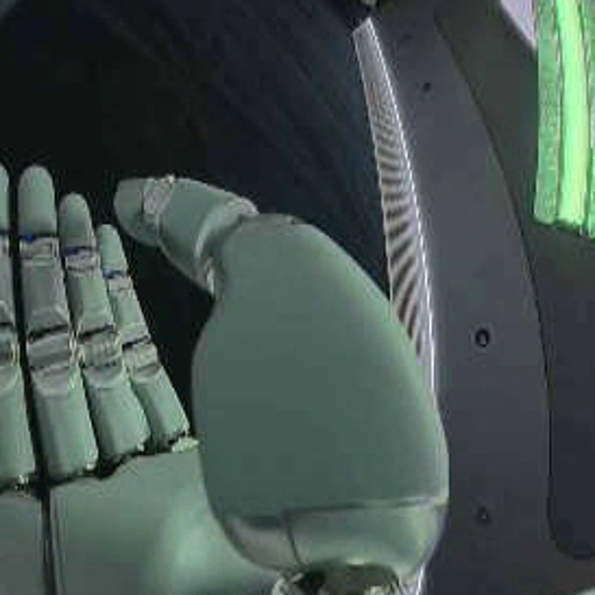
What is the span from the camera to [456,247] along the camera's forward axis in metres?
1.703

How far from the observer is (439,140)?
189.2 cm

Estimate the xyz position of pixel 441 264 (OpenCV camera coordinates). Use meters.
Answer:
(0.889, -0.146, 1.750)

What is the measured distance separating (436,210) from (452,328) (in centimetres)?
60.4

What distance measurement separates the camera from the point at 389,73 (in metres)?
2.273

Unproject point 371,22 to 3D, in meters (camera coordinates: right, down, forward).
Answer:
(0.902, -2.126, 2.485)

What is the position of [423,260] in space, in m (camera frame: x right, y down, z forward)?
(0.799, -0.173, 1.812)

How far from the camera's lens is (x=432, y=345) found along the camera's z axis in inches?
66.15

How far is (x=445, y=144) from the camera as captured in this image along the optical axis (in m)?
1.853

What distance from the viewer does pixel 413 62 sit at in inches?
83.19

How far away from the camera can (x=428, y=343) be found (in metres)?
1.646

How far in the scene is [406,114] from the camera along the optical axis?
6.908 ft

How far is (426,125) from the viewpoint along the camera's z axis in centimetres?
197.7
